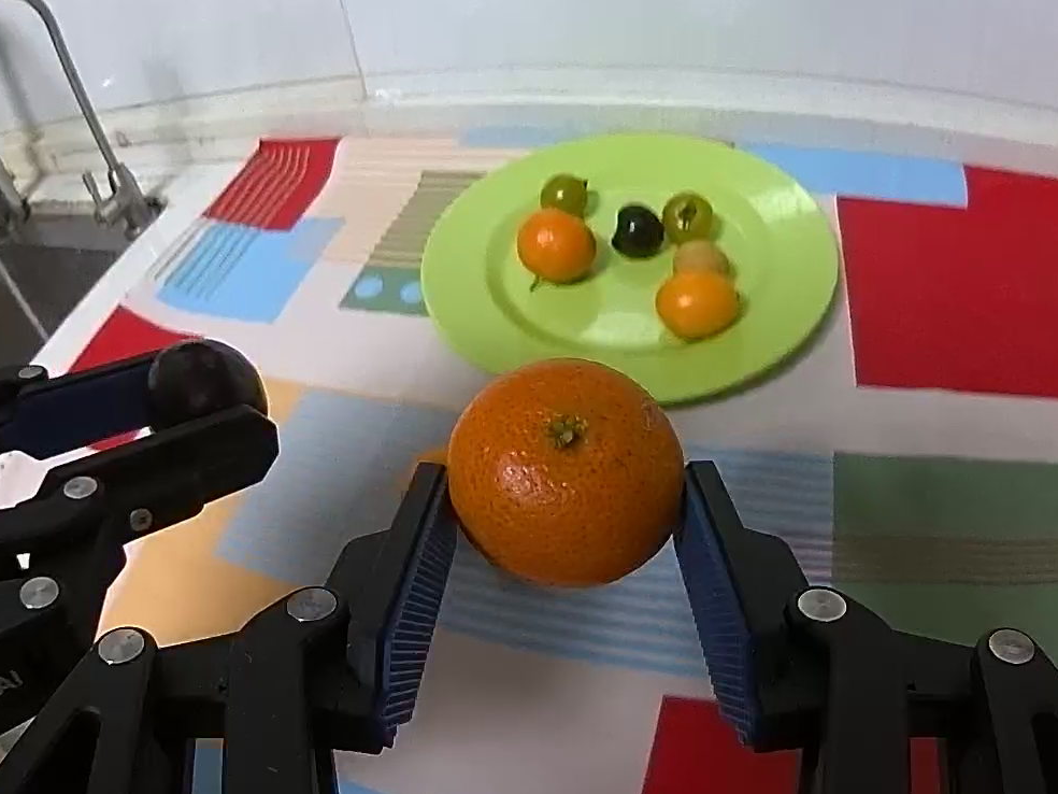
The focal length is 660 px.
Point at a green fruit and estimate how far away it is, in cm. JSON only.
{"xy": [557, 189], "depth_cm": 37.5}
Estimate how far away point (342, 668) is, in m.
0.068
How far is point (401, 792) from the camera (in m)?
0.173
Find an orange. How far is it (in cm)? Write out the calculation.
Pixel: (563, 456)
Edge pixels: (448, 472), (683, 472)
Span in pixels = 683 − 448 = 235 px
Physical span ≈ 3.8 cm
Distance from the camera = focal length × physical span ÷ span in pixels = 660 × 3.8 ÷ 235 = 10.7 cm
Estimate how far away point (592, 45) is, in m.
0.408
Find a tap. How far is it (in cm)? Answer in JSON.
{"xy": [122, 204], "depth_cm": 47.1}
